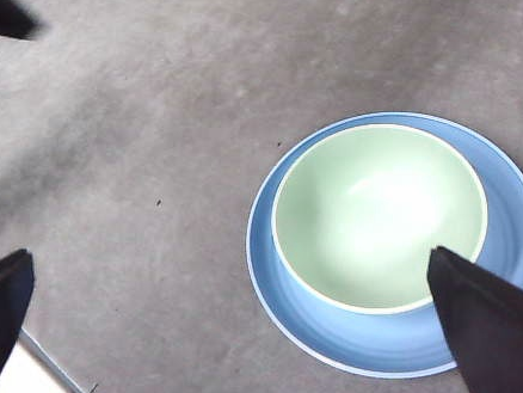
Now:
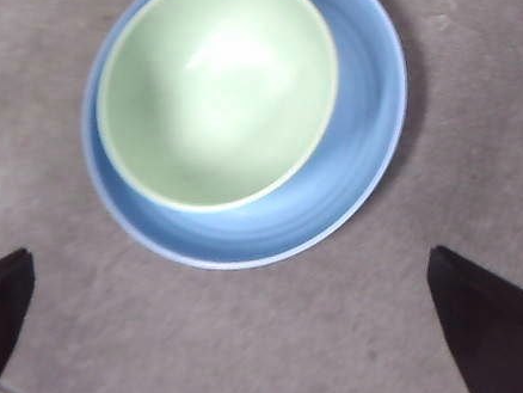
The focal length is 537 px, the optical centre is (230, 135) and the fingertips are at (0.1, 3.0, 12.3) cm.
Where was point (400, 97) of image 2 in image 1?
out of view
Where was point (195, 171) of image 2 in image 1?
[334, 281]
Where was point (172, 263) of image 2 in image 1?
[300, 360]
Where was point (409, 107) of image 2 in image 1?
out of view
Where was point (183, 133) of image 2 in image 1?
[328, 248]
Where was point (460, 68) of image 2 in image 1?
out of view
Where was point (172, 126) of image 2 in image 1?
[321, 239]
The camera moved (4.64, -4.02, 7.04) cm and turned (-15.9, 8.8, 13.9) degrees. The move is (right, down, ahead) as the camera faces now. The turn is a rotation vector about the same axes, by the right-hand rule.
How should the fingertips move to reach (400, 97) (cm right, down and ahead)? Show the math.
Same point in image 1: out of view, so can't triangulate
Depth ≈ 29.8 cm
Right of the camera = (x − centre x) × depth ÷ focal length = (400 − 230) × 29.8 ÷ 537 = 9.4 cm
Down from the camera = (y − centre y) × depth ÷ focal length = (97 − 135) × 29.8 ÷ 537 = -2.1 cm
From the fingertips = (right, down, depth) − fingertips = (9.4, -2.1, 29.8) − (0.1, 3.0, 12.3) = (9.3, -5.1, 17.5) cm
Between the fingers? no
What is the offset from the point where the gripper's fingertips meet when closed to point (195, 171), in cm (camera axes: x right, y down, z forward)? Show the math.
Same point in image 1: (334, 281)
Lens distortion: small
With the camera's turn undone = (334, 281) rotated by (15.9, -8.8, -13.9) degrees = (261, 110)
Shift in x = 261 − 195 = 66 px
Pixels from centre = 261 − 230 = 31 px
Depth = (focal length × move right − pixels from centre × move ahead) ÷ shift = (537 × 4.64 − 31 × 7.04) ÷ 66 = (2491.68 − 218.24) ÷ 66 = 2273.44 ÷ 66 = 34.4 cm
Right of the camera = (x − centre x) × depth ÷ focal length = (195 − 230) × 34.4 ÷ 537 = -2.2 cm
Down from the camera = (y − centre y) × depth ÷ focal length = (171 − 135) × 34.4 ÷ 537 = 2.3 cm
From the fingertips = (right, down, depth) − fingertips = (-2.2, 2.3, 34.4) − (0.1, 3.0, 12.3) = (-2.3, -0.7, 22.1) cm
Between the fingers? no
